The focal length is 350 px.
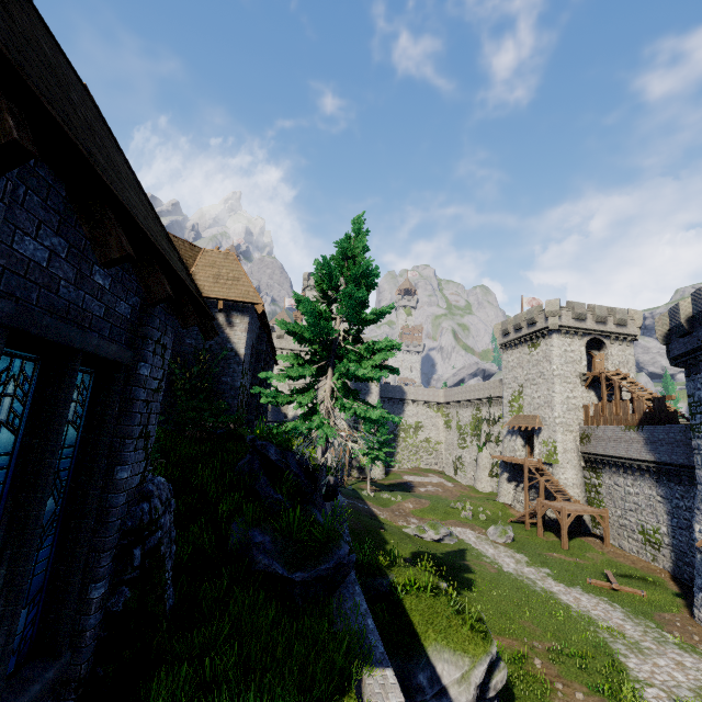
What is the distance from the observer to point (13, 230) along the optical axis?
9.75ft

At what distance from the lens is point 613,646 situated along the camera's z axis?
1580 cm

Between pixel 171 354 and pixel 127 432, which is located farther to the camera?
pixel 171 354

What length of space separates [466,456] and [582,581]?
37578mm

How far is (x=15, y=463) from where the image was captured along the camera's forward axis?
3.42 m

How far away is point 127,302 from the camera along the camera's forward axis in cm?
500

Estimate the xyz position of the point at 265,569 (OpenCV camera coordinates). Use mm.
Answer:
(-1782, 4588, 7359)

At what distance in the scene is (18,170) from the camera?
116 inches

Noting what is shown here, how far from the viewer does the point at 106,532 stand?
4793 mm

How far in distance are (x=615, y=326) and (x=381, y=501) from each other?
106 ft

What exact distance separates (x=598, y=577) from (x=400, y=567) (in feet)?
64.1

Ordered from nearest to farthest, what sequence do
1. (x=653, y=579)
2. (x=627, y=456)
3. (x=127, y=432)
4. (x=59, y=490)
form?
(x=59, y=490) < (x=127, y=432) < (x=653, y=579) < (x=627, y=456)

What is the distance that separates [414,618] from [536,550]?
76.7ft

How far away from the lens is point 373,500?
38.4 m

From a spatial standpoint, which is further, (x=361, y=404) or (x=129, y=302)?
(x=361, y=404)

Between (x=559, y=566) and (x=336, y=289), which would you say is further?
(x=559, y=566)

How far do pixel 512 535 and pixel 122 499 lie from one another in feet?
108

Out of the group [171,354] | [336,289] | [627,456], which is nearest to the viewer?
[336,289]

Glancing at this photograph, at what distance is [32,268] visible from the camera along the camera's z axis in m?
3.22

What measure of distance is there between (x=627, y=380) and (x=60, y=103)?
41.1 m

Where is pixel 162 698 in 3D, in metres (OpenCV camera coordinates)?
(-2.59, 4.78, 4.83)

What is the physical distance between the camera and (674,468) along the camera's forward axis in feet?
78.5

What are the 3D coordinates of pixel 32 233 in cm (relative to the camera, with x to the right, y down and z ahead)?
(-288, -107, 317)
